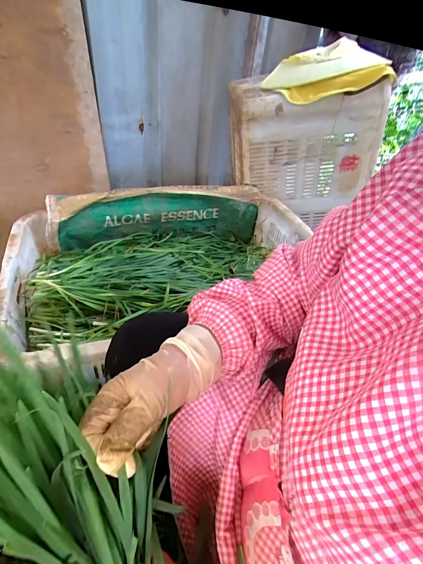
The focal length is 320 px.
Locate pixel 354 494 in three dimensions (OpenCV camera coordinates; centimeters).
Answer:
(7.2, 10.7, 16.1)

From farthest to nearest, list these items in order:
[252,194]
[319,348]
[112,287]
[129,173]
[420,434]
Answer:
1. [129,173]
2. [252,194]
3. [112,287]
4. [319,348]
5. [420,434]

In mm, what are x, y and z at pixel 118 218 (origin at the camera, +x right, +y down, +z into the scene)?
(-236, -160, 816)

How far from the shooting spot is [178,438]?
36.9 centimetres

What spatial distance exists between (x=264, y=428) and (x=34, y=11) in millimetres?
1053

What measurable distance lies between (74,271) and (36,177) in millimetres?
594

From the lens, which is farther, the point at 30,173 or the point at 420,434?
the point at 30,173

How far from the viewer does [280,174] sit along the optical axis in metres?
0.891

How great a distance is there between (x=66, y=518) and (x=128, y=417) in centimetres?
8.8

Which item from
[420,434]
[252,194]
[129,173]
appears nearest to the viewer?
[420,434]

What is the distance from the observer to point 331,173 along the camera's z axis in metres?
0.892

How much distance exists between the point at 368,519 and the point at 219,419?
21.4cm

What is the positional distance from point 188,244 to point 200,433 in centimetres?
58.7

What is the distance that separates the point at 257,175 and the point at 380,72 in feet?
1.163

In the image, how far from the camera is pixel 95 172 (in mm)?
1127

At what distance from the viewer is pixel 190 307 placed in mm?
362

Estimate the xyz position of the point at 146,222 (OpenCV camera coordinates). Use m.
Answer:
(-0.173, -0.159, 0.851)

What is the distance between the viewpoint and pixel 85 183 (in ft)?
3.688

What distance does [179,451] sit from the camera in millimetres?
372

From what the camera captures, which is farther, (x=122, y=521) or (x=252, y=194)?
(x=252, y=194)

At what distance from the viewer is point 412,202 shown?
0.177 m

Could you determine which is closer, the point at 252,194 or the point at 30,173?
the point at 252,194

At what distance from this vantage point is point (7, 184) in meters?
0.988
